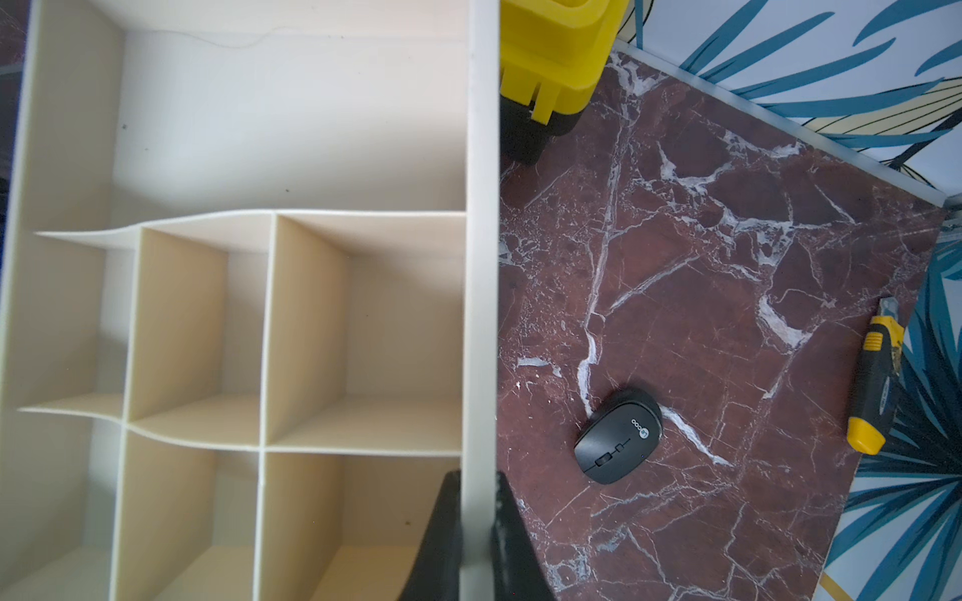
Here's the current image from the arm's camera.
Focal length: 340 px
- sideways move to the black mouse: 14.4 cm to the right.
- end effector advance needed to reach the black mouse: 17.9 cm.
